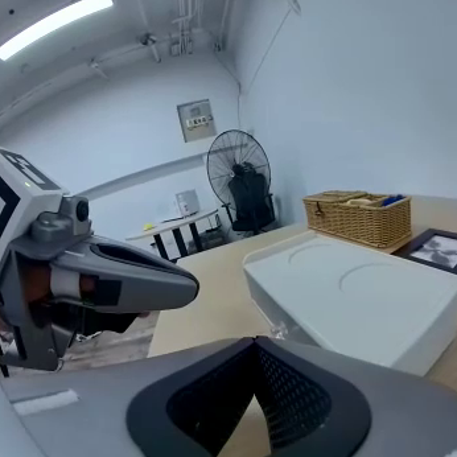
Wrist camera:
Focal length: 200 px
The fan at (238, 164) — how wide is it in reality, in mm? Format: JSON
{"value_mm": 638}
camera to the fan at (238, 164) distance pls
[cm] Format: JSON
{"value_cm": 196.0}
